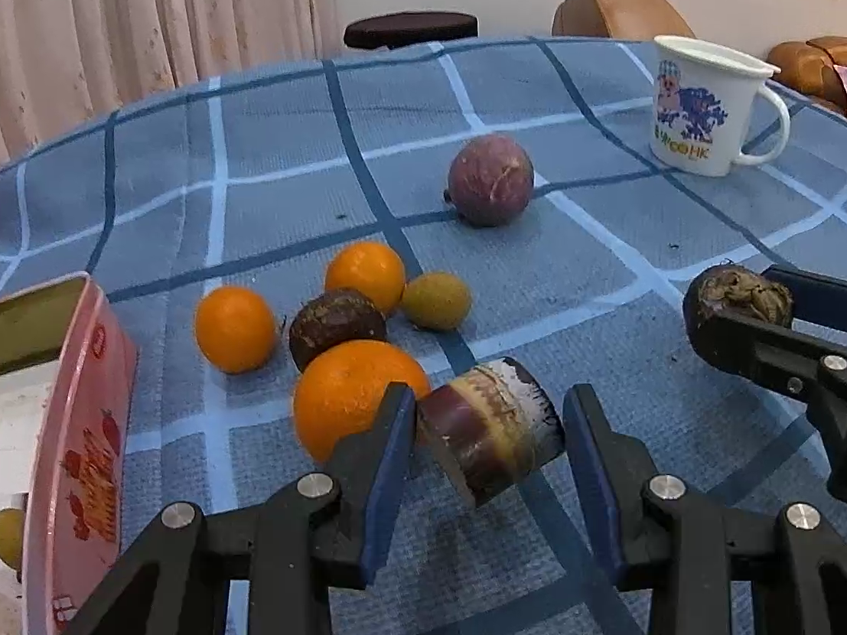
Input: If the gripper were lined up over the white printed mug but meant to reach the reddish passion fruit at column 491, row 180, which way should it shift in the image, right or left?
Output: left
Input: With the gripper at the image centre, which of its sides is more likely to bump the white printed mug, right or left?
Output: right
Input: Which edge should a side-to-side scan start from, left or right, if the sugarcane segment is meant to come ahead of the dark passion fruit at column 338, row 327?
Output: right
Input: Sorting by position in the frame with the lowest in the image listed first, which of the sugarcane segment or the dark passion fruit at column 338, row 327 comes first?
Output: the sugarcane segment
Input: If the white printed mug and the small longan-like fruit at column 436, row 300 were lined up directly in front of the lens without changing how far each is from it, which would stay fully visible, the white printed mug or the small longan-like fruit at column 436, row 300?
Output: the small longan-like fruit
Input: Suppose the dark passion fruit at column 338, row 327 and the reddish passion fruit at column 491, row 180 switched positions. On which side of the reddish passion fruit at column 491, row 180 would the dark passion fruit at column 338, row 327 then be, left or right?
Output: right
